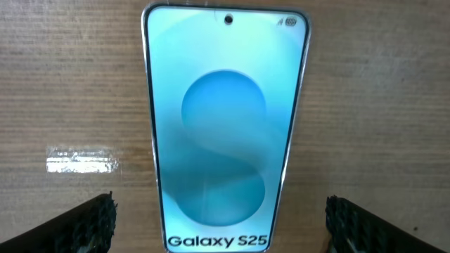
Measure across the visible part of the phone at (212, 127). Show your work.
Real size ≈ 7.2 cm
Endpoints: (152, 127), (292, 127)
Size in pixels = 292 − 152 = 140 px
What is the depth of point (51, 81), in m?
0.107
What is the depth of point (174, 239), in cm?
14.5
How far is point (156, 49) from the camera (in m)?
0.098
